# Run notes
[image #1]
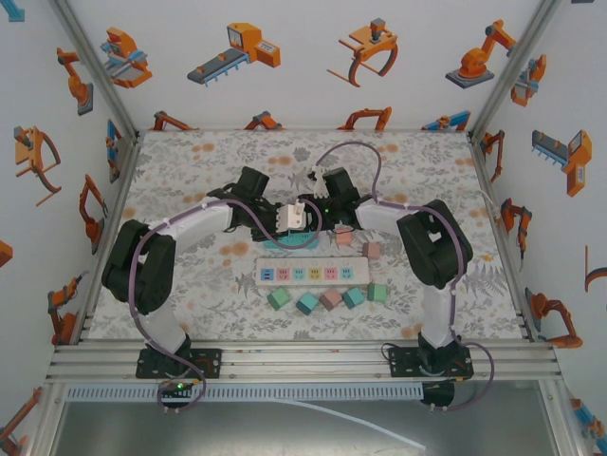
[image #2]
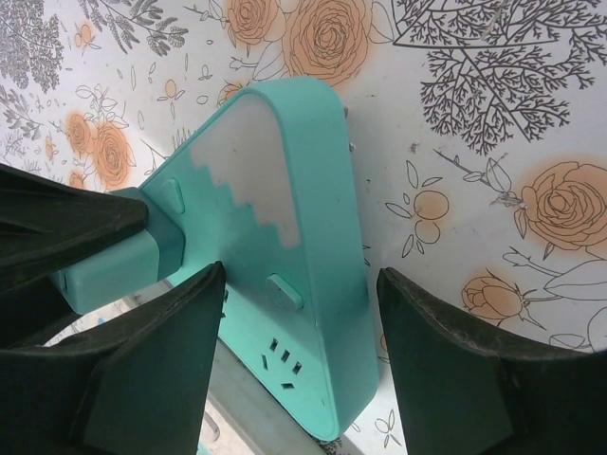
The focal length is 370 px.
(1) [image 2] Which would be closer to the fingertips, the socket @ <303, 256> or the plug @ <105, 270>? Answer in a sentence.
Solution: That's the socket.
